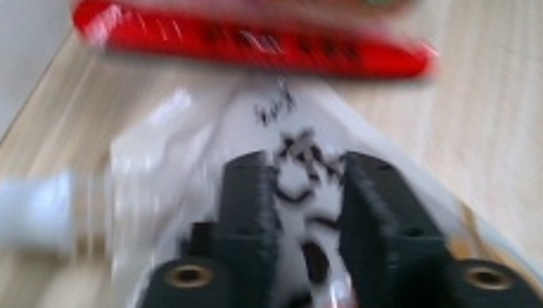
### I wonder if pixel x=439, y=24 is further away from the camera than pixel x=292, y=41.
Yes

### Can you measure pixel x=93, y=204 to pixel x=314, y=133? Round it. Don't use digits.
Six centimetres

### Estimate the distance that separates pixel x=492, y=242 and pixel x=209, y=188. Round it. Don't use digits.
Eight centimetres

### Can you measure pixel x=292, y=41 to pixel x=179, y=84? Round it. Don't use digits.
Four centimetres

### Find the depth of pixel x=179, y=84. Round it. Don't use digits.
Sixteen centimetres

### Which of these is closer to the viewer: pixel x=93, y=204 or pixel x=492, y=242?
Pixel x=93, y=204

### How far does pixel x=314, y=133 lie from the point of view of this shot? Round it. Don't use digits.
Fourteen centimetres

